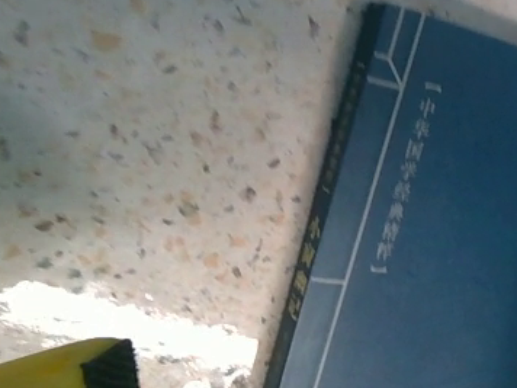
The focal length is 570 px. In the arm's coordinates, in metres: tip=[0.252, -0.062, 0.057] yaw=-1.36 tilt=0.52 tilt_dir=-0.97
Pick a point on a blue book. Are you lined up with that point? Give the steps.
Blue book: pixel (472, 292)
Where the gripper would land: (241, 254)
Error right in the image ≈ 0.061 m
Error up in the image ≈ -0.019 m
Image right, in the arm's axes = (cos(yaw), sin(yaw)) = (cos(-1.36), sin(-1.36)) = (0.209, -0.978)
Image up, in the arm's axes = (-sin(yaw), cos(yaw)) = (0.978, 0.209)
Move = error right × image right + error up × image up = 0.061 × (0.209, -0.978) + (-0.019) × (0.978, 0.209) = (-0.006, -0.064) m
Goal = tip + move = (0.252, -0.062) + (-0.006, -0.064) = (0.246, -0.126) m
Distance to move = √((-0.006)² + (-0.064)²) = 0.064 m
Lined up (within 0.02 m)? 0.064 ≥ 0.02, so no
